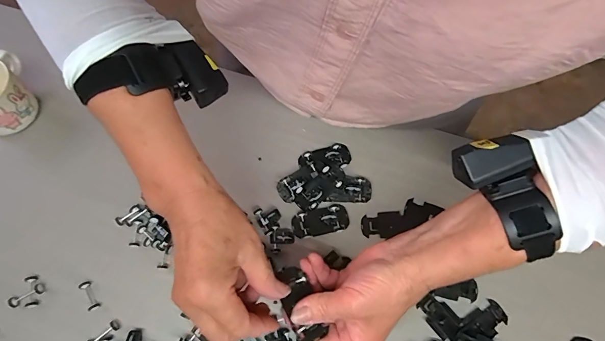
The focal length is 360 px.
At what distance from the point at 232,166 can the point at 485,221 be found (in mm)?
277

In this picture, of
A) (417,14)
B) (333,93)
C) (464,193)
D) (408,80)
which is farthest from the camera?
(464,193)

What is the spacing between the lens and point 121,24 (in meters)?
0.254

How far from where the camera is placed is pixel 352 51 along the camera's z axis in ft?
0.785

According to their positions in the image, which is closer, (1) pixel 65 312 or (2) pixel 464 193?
(1) pixel 65 312

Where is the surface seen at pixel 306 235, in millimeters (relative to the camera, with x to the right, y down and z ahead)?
(4, 73, 402)

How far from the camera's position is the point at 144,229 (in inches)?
15.63

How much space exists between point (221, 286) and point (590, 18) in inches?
10.10

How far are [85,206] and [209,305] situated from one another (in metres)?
0.246

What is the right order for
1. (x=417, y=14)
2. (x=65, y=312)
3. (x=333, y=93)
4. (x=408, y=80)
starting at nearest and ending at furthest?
(x=417, y=14) → (x=408, y=80) → (x=333, y=93) → (x=65, y=312)

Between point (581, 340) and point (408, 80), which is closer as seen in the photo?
point (408, 80)

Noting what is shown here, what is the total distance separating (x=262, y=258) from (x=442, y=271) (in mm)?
138

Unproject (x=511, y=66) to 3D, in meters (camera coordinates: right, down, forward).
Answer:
(0.120, -0.060, 0.206)

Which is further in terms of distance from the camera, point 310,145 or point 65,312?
point 310,145

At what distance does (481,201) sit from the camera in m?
0.290

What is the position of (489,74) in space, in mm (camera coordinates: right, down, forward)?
(113, -58, 215)

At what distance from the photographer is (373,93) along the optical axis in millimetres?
275

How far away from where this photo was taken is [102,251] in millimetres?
390

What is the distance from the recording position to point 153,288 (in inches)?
14.93

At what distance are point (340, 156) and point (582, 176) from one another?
0.240 metres

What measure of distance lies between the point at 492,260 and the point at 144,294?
0.334 m

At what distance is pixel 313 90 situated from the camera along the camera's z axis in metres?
0.296

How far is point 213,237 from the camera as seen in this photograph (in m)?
0.254
